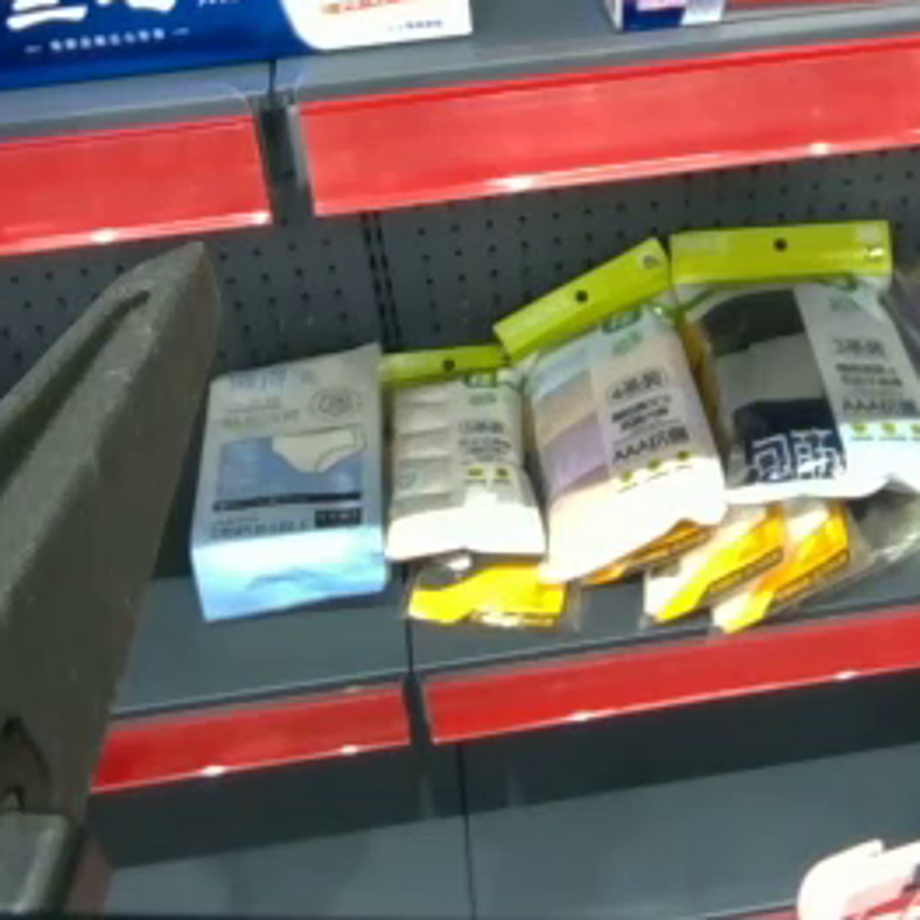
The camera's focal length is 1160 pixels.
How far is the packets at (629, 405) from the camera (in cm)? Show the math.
True size ≈ 11.6 cm
Opposite edges: (532, 431), (691, 390)
Size in the image = √((691 − 532)² + (431 − 390)²) = 164 px
Depth = focal length × true size / size in the image = 1160 × 11.6 / 164 = 82.0 cm
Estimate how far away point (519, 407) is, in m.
0.832
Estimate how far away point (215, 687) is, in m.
0.707
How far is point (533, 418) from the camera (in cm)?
82.3
